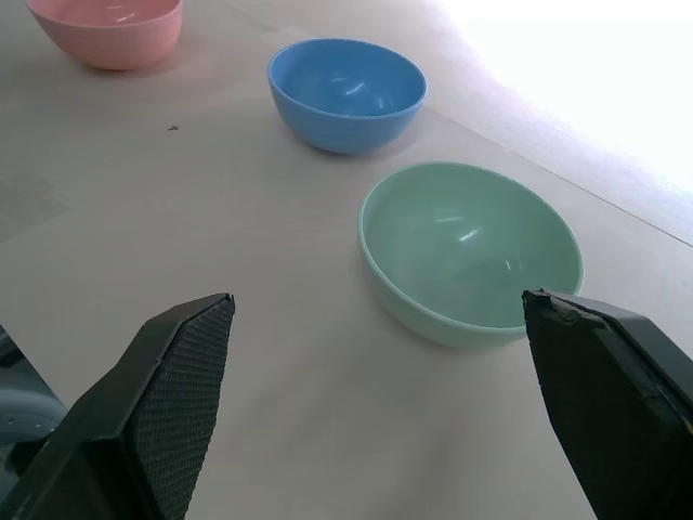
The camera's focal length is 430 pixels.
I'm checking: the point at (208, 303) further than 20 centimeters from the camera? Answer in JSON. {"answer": false}
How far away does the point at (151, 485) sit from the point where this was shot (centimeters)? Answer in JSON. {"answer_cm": 6.1}
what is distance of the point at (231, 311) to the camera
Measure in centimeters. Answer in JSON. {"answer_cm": 10.1}
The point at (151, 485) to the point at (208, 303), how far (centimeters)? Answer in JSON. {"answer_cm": 3.7}
